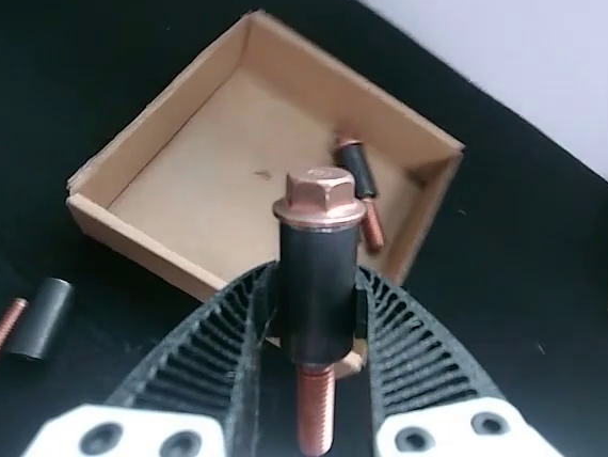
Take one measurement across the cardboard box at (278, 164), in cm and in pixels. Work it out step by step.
True size ≈ 17.0 cm
Opposite edges: (193, 295), (344, 65)
Apparent size = sqrt((344 - 193)^2 + (295 - 65)^2) = 275 px
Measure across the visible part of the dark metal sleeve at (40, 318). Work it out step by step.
True size ≈ 1.7 cm
Opposite edges: (26, 311), (60, 329)
Apparent size = sqrt((60 - 26)^2 + (329 - 311)^2) = 38 px
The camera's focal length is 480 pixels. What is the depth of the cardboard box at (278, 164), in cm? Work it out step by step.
Depth = focal length * true size / apparent size = 480 * 17.0 / 275 = 29.7 cm
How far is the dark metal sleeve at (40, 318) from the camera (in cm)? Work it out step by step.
Depth = focal length * true size / apparent size = 480 * 1.7 / 38 = 21.5 cm
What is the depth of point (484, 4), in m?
0.350
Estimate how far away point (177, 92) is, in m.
0.271
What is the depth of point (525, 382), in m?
0.300
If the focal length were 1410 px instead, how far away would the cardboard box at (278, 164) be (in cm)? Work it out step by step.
Depth = focal length * true size / apparent size = 1410 * 17.0 / 275 = 87.2 cm
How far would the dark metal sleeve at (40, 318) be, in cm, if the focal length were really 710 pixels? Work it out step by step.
Depth = focal length * true size / apparent size = 710 * 1.7 / 38 = 31.8 cm
